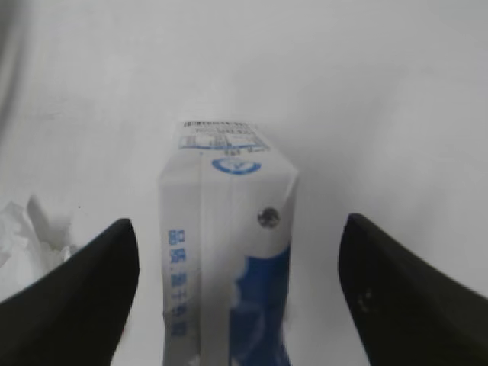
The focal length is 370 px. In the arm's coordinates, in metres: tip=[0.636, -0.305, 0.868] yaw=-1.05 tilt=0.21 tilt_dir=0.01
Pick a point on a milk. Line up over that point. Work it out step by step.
Milk: at (220, 191)
Spot straight below the gripper: (242, 247)
Error right in the picture ≈ -0.008 m
Error up in the picture ≈ 0.026 m
Picture right, in the arm's axes = (cos(yaw), sin(yaw)) = (cos(-1.05), sin(-1.05)) = (0.498, -0.867)
Picture up, in the arm's axes = (-sin(yaw), cos(yaw)) = (0.867, 0.498)
Move = error right × picture right + error up × picture up = -0.008 × (0.498, -0.867) + 0.026 × (0.867, 0.498) = (0.019, 0.020) m
Target = tip + move = (0.636, -0.305) + (0.019, 0.020) = (0.655, -0.285) m
Distance to move = √(0.019² + 0.020²) = 0.028 m
Lined up to begin with (within 0.02 m)? 0.028 ≥ 0.02, so no
